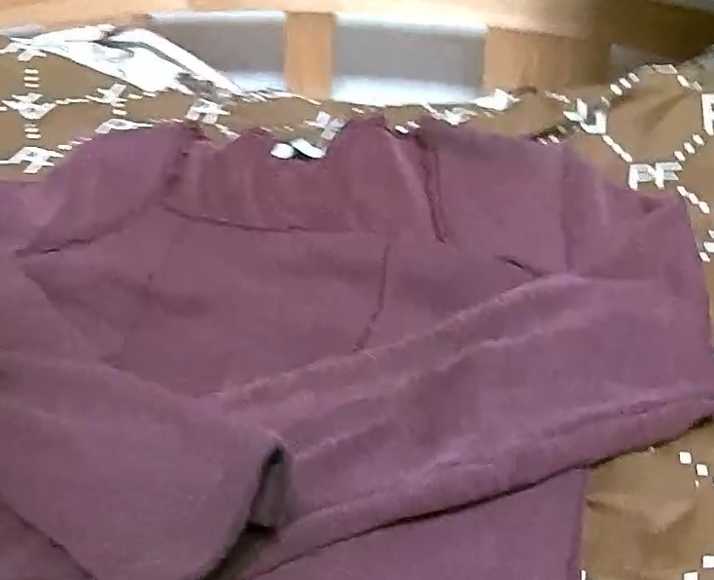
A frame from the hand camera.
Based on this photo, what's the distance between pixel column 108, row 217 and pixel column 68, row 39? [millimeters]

They're about 315 mm apart.

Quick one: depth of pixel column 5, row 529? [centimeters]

Approximately 23.1 cm.

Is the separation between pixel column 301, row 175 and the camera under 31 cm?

No.

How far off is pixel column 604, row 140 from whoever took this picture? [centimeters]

Close to 47.2 cm.

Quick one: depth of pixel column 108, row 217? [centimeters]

47.3 cm, roughly.

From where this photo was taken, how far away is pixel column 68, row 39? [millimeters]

About 672 mm.

